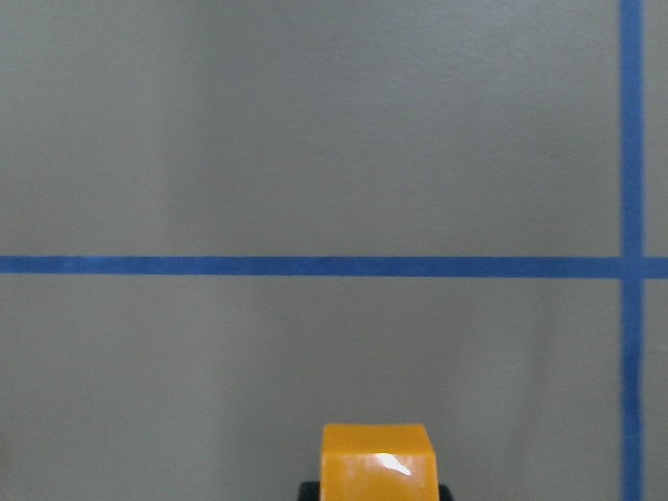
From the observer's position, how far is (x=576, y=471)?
230 mm

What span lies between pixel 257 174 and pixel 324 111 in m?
0.05

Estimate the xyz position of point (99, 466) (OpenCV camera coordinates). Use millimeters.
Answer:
(-130, 120, 265)

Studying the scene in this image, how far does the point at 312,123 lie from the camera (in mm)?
242

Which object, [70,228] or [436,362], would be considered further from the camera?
[70,228]

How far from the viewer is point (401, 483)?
0.14 metres

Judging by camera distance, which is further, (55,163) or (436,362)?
(55,163)

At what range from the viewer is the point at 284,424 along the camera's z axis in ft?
0.82

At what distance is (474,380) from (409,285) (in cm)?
5.6

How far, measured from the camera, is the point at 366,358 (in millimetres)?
243

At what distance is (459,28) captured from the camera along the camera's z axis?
0.23 m

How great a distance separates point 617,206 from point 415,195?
9.2 cm

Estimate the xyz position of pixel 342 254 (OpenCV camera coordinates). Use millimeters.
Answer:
(4, 3, 242)

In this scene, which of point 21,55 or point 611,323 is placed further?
point 21,55

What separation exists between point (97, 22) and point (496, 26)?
0.20 metres

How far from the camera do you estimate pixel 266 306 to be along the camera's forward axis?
249 mm

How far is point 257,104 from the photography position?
0.806ft

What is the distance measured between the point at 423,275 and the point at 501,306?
40 mm

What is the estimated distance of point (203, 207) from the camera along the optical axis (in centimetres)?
25.2

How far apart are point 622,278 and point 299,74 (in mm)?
183

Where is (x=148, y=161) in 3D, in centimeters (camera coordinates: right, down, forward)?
(-9.9, -4.6, 25.5)
